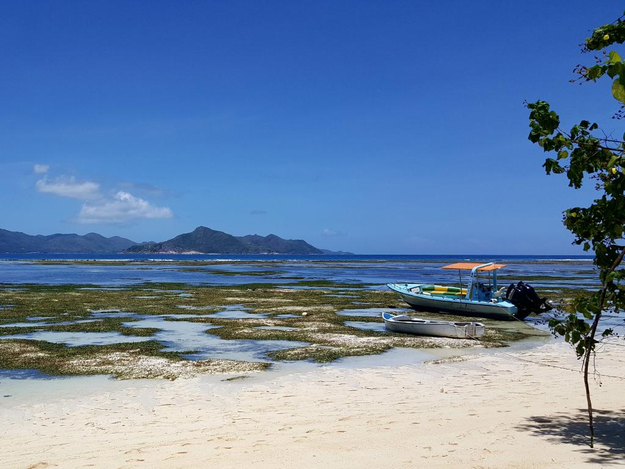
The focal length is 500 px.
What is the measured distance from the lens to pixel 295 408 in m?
11.8

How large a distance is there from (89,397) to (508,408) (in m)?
10.4

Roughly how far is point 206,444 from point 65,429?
3459mm

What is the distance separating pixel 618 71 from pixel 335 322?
2281cm

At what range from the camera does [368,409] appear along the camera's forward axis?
460 inches

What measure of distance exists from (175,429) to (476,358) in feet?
38.8

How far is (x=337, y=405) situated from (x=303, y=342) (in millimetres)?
9041

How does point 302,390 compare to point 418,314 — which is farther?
point 418,314

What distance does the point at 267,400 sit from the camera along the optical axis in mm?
12516

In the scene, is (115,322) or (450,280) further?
(450,280)

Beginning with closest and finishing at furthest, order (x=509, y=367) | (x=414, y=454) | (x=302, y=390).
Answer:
1. (x=414, y=454)
2. (x=302, y=390)
3. (x=509, y=367)

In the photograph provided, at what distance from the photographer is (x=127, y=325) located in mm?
25828

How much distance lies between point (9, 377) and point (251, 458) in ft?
34.6

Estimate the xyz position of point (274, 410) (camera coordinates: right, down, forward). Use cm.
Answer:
(-90, 414, 1168)

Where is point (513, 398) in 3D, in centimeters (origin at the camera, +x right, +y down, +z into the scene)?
(501, 410, 1238)

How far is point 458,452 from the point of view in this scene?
8.41m

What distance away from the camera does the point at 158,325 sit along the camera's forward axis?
26.0m

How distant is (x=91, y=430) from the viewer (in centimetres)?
1021

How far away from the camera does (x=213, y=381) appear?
1461cm

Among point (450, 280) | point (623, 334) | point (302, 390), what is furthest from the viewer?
point (450, 280)

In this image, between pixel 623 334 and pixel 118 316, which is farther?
pixel 118 316

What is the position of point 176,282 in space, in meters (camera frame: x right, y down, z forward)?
(-16.66, 5.85, 60.50)

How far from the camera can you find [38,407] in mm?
12000
